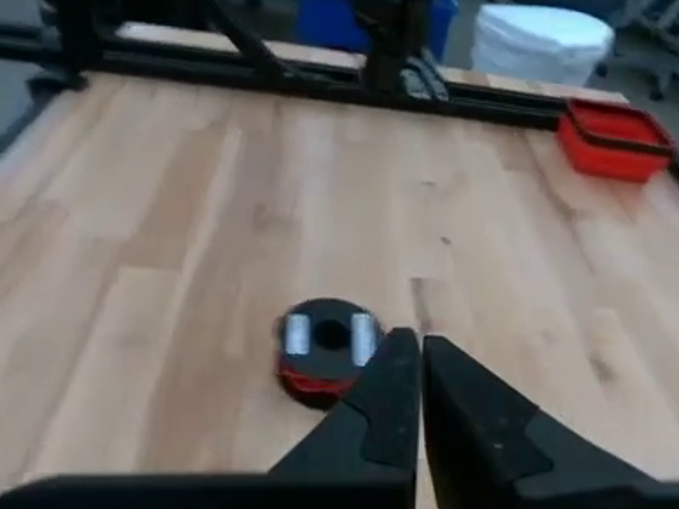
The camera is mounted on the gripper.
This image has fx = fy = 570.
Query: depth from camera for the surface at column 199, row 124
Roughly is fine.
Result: Approximately 62 centimetres
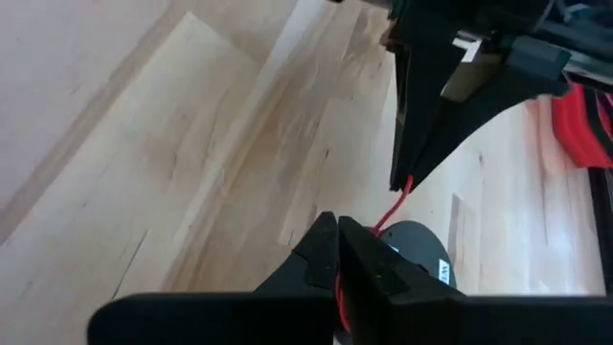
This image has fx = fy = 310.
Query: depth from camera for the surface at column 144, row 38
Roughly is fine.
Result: Approximately 13 centimetres
